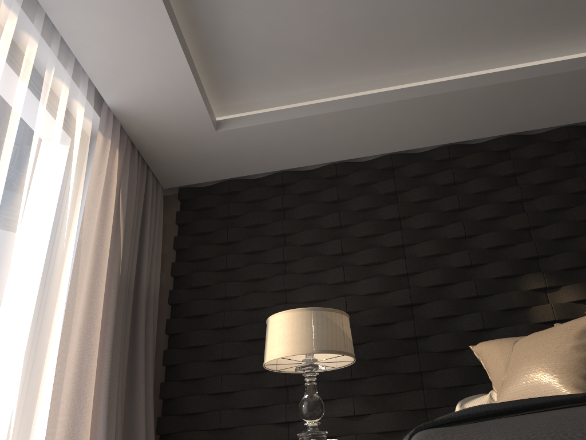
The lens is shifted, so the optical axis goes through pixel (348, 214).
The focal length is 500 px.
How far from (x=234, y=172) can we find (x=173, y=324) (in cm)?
113

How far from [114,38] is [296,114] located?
3.58 feet

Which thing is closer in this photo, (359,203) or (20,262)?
(20,262)

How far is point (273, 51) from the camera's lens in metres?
2.88

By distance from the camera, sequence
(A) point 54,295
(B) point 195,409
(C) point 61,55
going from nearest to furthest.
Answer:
(A) point 54,295, (C) point 61,55, (B) point 195,409

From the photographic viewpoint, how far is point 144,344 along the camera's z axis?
2.96 m

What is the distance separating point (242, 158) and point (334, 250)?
2.99ft

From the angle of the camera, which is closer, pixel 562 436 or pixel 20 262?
pixel 562 436

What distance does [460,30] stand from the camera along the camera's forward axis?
2849 millimetres

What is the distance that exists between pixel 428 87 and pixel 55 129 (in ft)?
6.68

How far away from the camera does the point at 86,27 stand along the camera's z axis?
95.3 inches

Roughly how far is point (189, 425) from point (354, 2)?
2587 millimetres

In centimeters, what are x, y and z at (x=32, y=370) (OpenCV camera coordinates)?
(-134, 66, 213)

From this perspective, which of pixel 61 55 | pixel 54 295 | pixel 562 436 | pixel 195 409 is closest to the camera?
pixel 562 436

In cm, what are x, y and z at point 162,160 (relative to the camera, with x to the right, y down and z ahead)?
(-127, -37, 344)

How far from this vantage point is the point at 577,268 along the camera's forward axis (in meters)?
3.02

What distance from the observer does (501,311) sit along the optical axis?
2.97 metres

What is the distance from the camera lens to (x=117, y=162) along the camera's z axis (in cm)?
294

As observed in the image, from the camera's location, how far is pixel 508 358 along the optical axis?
2252 mm

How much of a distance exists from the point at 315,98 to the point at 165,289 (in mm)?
1668

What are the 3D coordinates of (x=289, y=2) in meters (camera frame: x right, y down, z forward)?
(-0.30, -1.09, 2.60)

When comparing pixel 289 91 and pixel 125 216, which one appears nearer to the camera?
pixel 125 216

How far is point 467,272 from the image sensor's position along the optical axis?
312 cm
